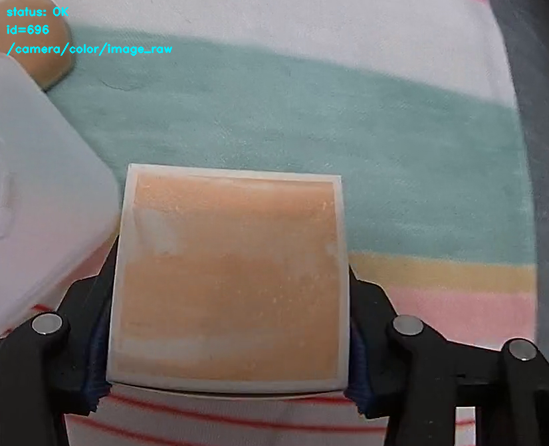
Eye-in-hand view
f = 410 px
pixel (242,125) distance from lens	6.4 inches.
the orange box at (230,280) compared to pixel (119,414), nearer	The orange box at (230,280).
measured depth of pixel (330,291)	3.5 inches.
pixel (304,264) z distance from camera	3.5 inches.
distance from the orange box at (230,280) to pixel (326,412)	3.3 inches.
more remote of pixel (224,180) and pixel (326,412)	Pixel (326,412).
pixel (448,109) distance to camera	7.1 inches.
